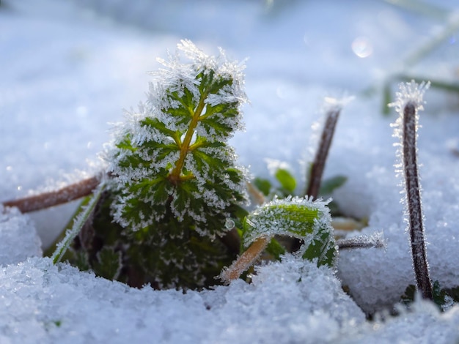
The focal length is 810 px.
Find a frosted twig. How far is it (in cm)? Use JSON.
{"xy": [411, 178], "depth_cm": 16.4}
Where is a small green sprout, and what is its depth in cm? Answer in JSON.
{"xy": [289, 225], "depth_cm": 16.9}
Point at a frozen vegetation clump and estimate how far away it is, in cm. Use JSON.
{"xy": [173, 181], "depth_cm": 17.6}
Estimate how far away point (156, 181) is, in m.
0.176
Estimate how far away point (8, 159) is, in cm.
22.8
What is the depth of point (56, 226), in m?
0.210
